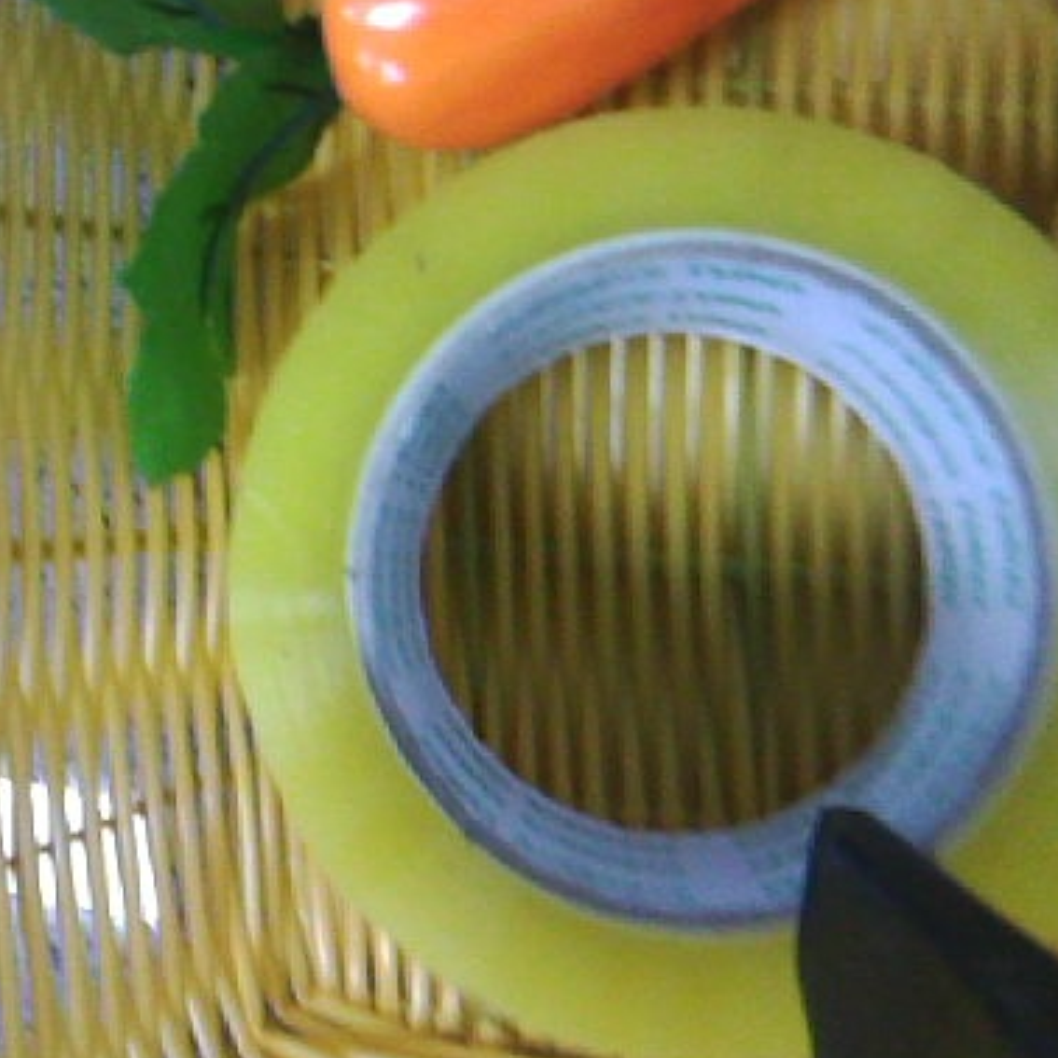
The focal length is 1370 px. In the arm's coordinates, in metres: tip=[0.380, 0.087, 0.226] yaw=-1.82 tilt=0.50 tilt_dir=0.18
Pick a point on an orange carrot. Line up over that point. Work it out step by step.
Orange carrot: at (480, 20)
Going straight down, the gripper lands at: (463, 841)
Gap right in the image ≈ 0.004 m
Gap up in the image ≈ 0.111 m
Image right, in the arm's axes = (cos(yaw), sin(yaw)) = (cos(-1.82), sin(-1.82)) = (-0.247, -0.969)
Image up, in the arm's axes = (-sin(yaw), cos(yaw)) = (0.969, -0.247)
Move = gap right × image right + gap up × image up = 0.004 × (-0.247, -0.969) + 0.111 × (0.969, -0.247) = (0.107, -0.031) m
New position = tip + move = (0.380, 0.087) + (0.107, -0.031) = (0.487, 0.056) m
Length of the move = √(0.107² + (-0.031)²) = 0.111 m
Lined up to begin with (within 0.02 m)? 0.111 ≥ 0.02, so no
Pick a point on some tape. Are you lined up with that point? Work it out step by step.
Tape: at (815, 244)
Going straight down, the gripper lands at: (463, 841)
Gap right in the image ≈ 0.045 m
Gap up in the image ≈ 0.070 m
Image right, in the arm's axes = (cos(yaw), sin(yaw)) = (cos(-1.82), sin(-1.82)) = (-0.247, -0.969)
Image up, in the arm's axes = (-sin(yaw), cos(yaw)) = (0.969, -0.247)
Move = gap right × image right + gap up × image up = 0.045 × (-0.247, -0.969) + 0.070 × (0.969, -0.247) = (0.057, -0.061) m
New position = tip + move = (0.380, 0.087) + (0.057, -0.061) = (0.437, 0.026) m
Length of the move = √(0.057² + (-0.061)²) = 0.083 m
Lined up (within 0.02 m)? 0.083 ≥ 0.02, so no
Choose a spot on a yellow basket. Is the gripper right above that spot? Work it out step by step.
Yellow basket: at (205, 1056)
Going straight down, the gripper lands at: (463, 841)
Gap right in the image ≈ -0.043 m
Gap up in the image ≈ -0.034 m
Image right, in the arm's axes = (cos(yaw), sin(yaw)) = (cos(-1.82), sin(-1.82)) = (-0.247, -0.969)
Image up, in the arm's axes = (-sin(yaw), cos(yaw)) = (0.969, -0.247)
Move = gap right × image right + gap up × image up = -0.043 × (-0.247, -0.969) + (-0.034) × (0.969, -0.247) = (-0.022, 0.050) m
New position = tip + move = (0.380, 0.087) + (-0.022, 0.050) = (0.358, 0.137) m
Length of the move = √((-0.022)² + 0.050²) = 0.055 m
Lined up (within 0.02 m)? 0.055 ≥ 0.02, so no
